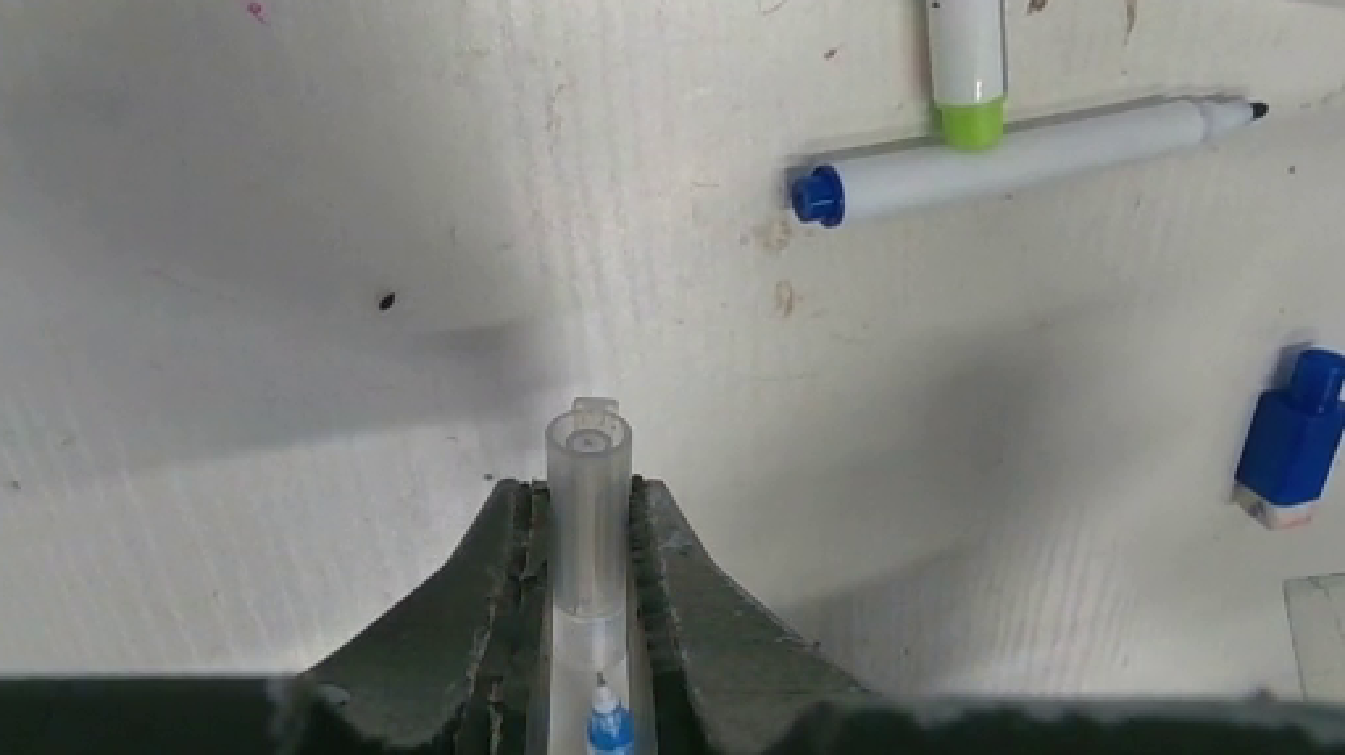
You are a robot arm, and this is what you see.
Based on the photo, the length of the blue cap at x=1296, y=430 is estimated at 34 mm.
